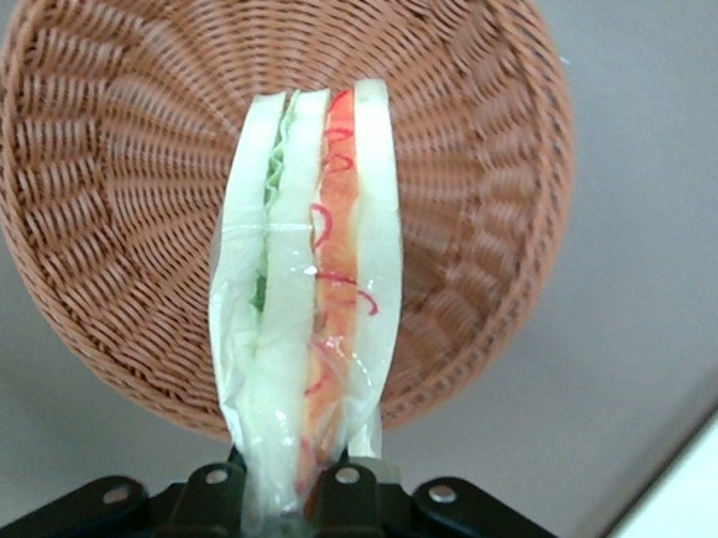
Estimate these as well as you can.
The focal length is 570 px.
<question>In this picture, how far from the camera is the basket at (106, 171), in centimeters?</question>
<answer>Roughly 32.6 centimeters.</answer>
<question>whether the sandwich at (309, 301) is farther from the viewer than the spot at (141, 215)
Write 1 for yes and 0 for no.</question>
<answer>0</answer>
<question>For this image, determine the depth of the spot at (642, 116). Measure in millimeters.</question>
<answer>Roughly 308 millimeters.</answer>
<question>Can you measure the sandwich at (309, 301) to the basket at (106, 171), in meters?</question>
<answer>Roughly 0.233 meters.</answer>
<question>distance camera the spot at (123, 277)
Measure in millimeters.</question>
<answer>Roughly 332 millimeters.</answer>
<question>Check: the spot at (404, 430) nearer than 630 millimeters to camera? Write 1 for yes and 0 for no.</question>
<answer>1</answer>
